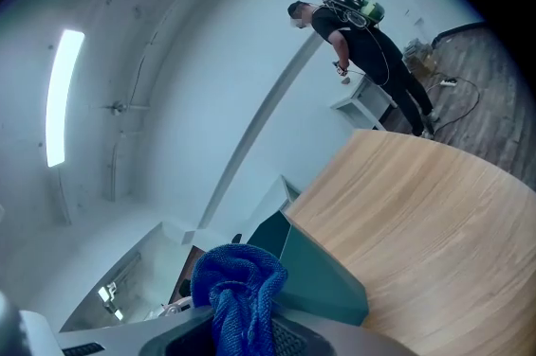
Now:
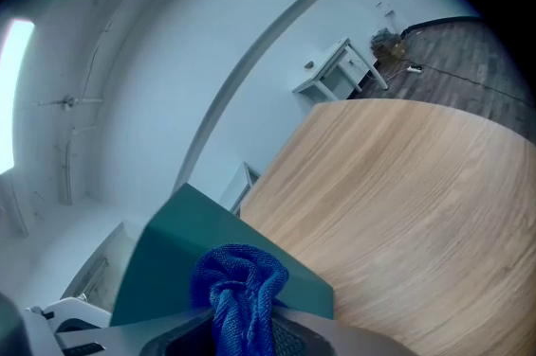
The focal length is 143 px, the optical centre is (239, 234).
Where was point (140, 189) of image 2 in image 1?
[181, 194]
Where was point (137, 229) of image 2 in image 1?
[175, 230]
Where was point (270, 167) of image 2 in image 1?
[310, 188]
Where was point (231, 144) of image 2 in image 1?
[269, 157]
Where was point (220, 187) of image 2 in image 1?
[257, 198]
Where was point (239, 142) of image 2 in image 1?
[278, 156]
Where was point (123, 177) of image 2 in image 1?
[166, 181]
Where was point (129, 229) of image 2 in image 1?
[167, 230]
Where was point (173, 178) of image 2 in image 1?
[213, 186]
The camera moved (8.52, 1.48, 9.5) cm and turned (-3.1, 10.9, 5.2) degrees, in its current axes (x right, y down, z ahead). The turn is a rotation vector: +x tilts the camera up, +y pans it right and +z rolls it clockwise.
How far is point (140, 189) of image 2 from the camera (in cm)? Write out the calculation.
Same point in image 1: (181, 194)
Lens distortion: too large to triangulate
Depth ≈ 207.1 cm
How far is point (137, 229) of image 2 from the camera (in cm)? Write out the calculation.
Same point in image 1: (175, 230)
Lens distortion: too large to triangulate
Depth ≈ 233.8 cm
